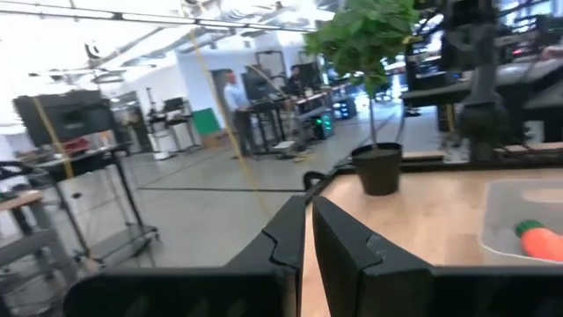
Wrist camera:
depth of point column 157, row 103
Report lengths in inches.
226.2in.

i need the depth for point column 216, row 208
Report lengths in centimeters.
314.2cm.

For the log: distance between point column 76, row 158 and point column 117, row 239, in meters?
0.857m.

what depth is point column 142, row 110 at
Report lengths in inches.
222.4in.

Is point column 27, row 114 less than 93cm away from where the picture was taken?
No.

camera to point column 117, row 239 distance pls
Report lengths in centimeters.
269.1cm.

